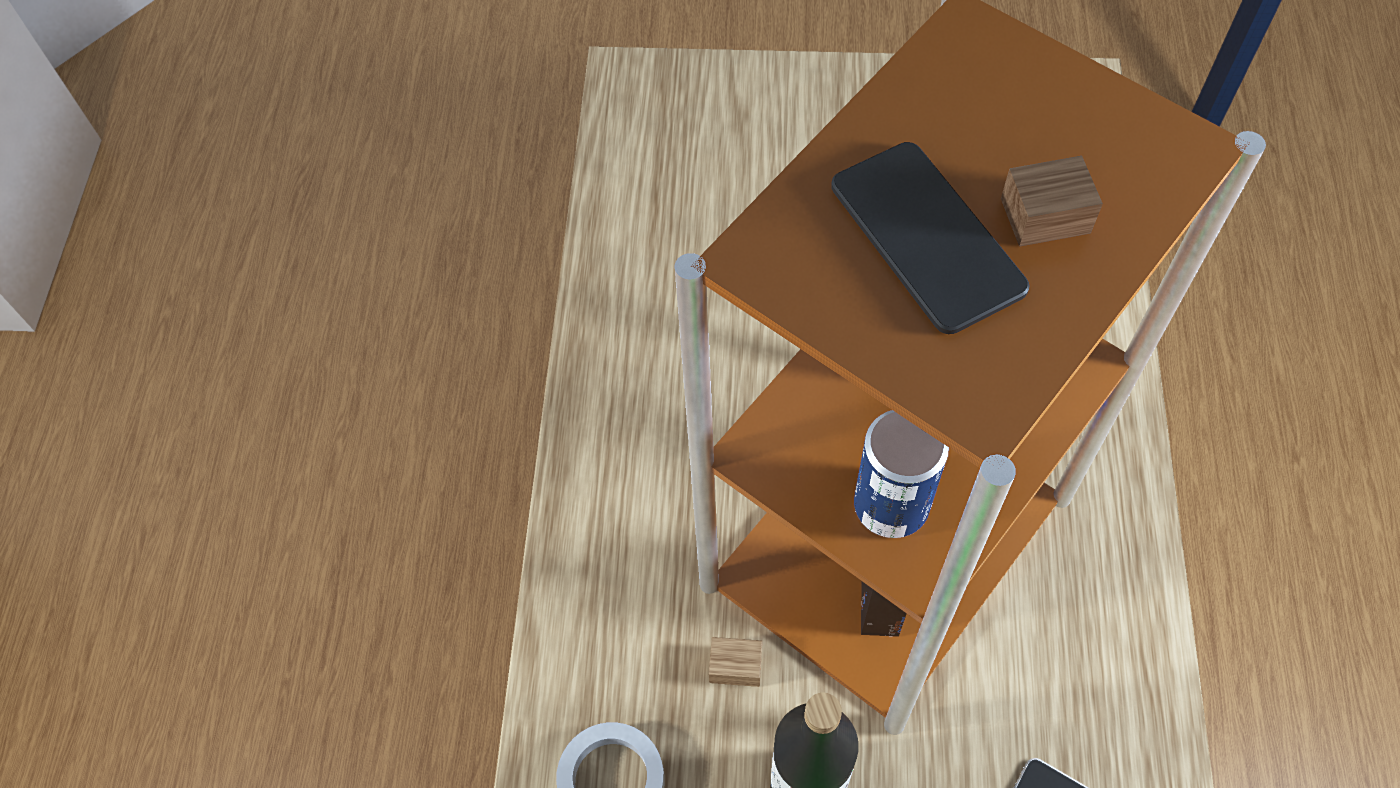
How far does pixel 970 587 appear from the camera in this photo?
142.3cm

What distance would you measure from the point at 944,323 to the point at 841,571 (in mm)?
627

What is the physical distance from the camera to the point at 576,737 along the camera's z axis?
52.96 inches

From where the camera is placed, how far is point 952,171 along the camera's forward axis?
3.041 ft

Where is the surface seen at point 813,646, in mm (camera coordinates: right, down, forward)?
(122, 271, 1396)

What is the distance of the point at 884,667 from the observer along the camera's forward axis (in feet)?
4.539

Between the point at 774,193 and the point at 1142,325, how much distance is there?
0.414m

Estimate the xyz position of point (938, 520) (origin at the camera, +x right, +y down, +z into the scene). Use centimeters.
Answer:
(20.7, 11.0, 113.1)

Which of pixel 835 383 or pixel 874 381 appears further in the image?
pixel 835 383

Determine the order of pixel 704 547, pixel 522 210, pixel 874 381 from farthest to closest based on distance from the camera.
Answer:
pixel 522 210 → pixel 704 547 → pixel 874 381

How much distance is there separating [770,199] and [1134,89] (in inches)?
11.26

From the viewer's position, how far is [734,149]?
5.697 ft

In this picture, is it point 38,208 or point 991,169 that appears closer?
point 991,169

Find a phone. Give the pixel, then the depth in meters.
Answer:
(929, 237), 0.890 meters

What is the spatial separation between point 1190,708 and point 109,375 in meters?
2.038

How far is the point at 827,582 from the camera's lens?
56.32 inches

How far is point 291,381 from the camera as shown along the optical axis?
2488 millimetres

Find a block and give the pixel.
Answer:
(1051,200)

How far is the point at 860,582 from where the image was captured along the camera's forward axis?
1429 millimetres
